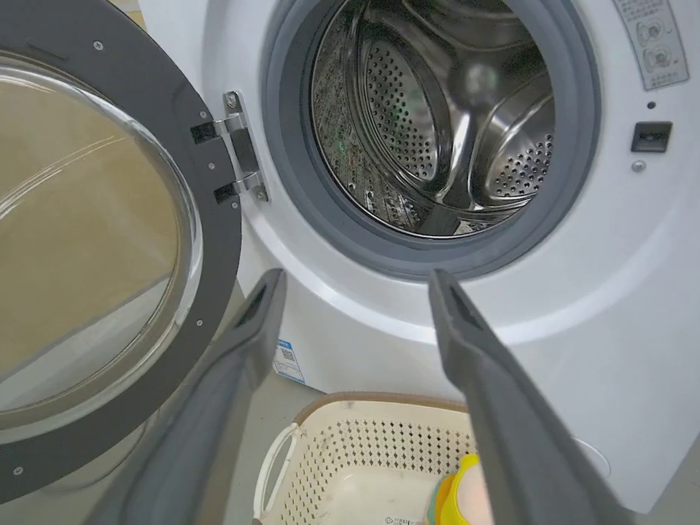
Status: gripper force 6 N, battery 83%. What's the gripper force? The gripper force is 6 N.
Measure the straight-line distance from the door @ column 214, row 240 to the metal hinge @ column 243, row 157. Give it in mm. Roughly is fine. 112
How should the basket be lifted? Grip it by its handles and keep it level so the contents don't tip out.
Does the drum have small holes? Yes, it does.
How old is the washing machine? I can't tell its age from a photo.
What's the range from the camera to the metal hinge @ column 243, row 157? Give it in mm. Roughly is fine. 453
